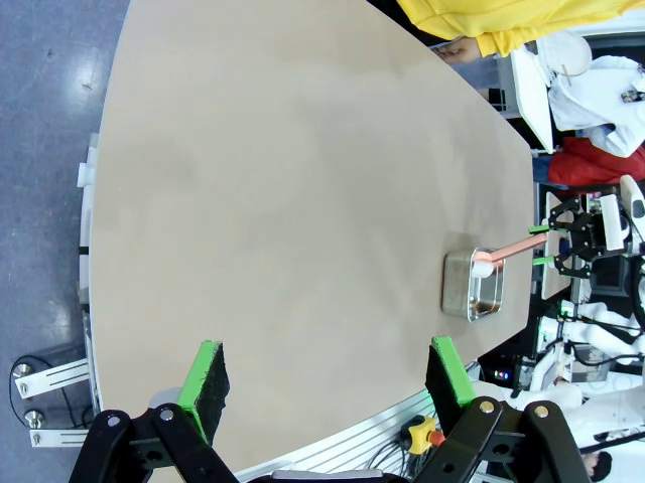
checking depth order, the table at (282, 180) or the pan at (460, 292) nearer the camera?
The table.
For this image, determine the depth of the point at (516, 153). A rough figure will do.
924 mm.
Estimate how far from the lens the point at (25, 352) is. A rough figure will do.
776 mm.
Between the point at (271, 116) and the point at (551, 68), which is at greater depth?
The point at (551, 68).
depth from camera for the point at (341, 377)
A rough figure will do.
429 mm.
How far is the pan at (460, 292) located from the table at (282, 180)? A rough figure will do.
366 mm.
